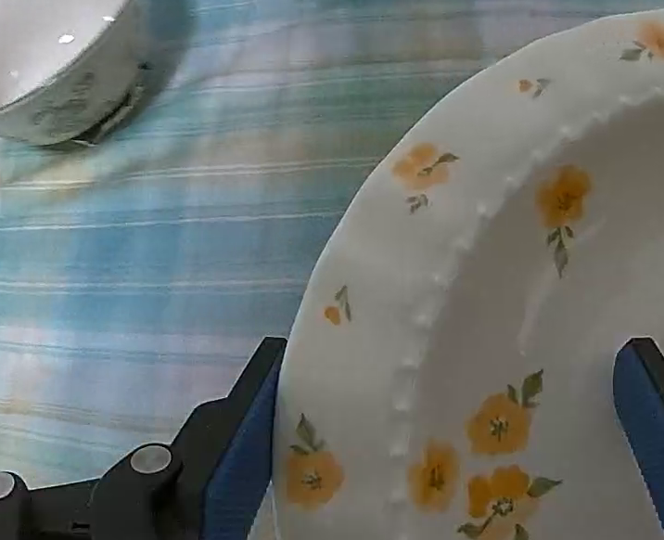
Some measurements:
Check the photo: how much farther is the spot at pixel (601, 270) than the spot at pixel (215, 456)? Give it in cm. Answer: 3.2
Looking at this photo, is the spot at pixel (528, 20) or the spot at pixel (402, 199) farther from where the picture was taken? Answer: spot at pixel (528, 20)
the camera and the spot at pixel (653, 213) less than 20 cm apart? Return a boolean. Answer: true
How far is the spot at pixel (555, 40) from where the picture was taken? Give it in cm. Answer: 11.6
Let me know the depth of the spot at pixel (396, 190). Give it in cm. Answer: 11.4
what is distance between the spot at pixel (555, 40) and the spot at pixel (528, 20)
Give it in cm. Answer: 17.2
